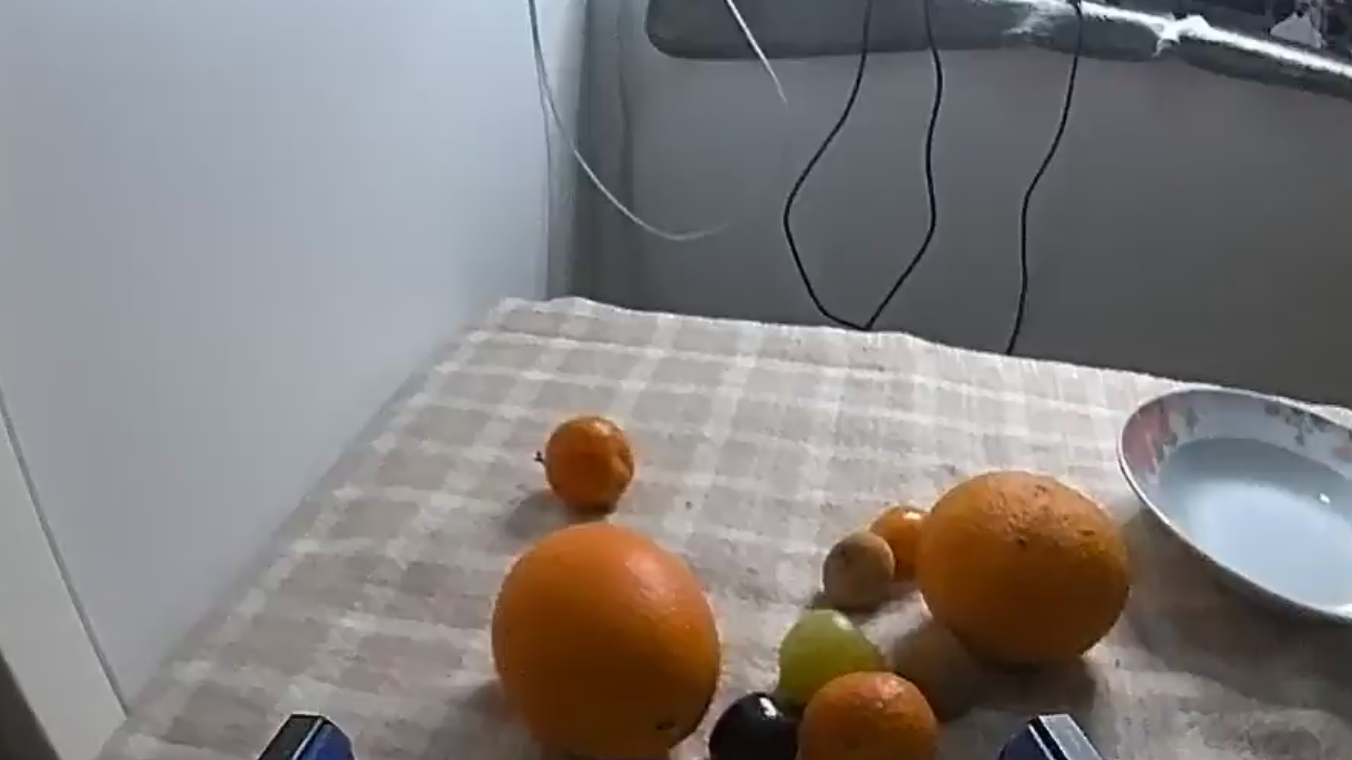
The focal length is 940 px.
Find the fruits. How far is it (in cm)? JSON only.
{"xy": [822, 633], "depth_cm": 28.8}
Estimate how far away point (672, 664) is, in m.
0.251
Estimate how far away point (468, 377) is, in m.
0.482
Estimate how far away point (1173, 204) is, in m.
0.695
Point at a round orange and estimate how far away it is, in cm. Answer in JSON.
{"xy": [607, 641], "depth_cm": 24.9}
